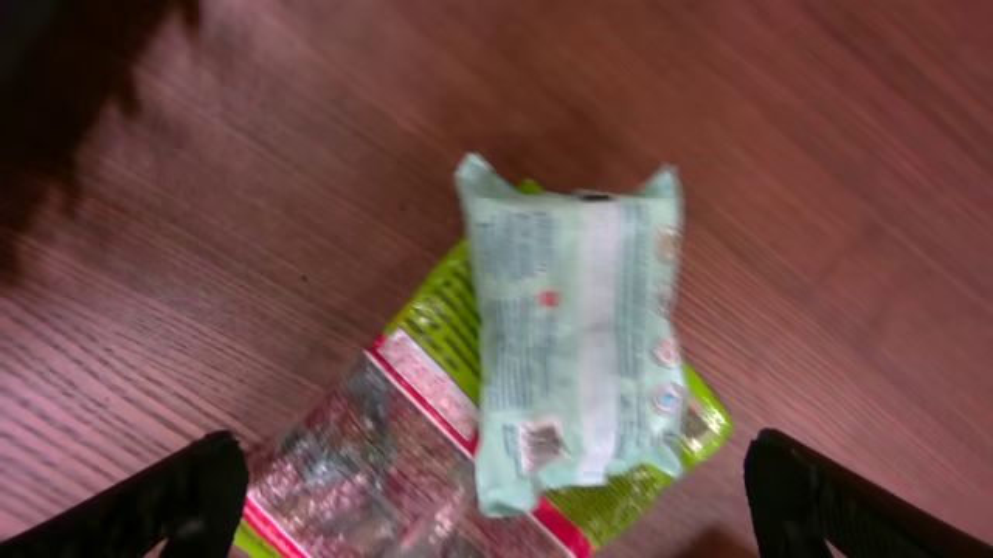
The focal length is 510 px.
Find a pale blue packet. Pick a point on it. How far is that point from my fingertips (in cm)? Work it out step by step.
Where the fingertips would meet: at (492, 458), depth ≈ 9.5 cm
Pale blue packet: at (574, 253), depth ≈ 16.6 cm
Forward = object depth - fingertip depth = 16.6 - 9.5 = 7.1 cm
Right of the fingertips ≈ 2.6 cm
Down from the fingertips ≈ -4.3 cm
Distance = √(forward² + right² + down²) = √(7.1² + 2.6² + (-4.3)²) = 8.7 cm
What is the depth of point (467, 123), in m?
0.19
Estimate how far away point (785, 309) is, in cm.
22.0
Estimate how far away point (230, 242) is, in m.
0.18
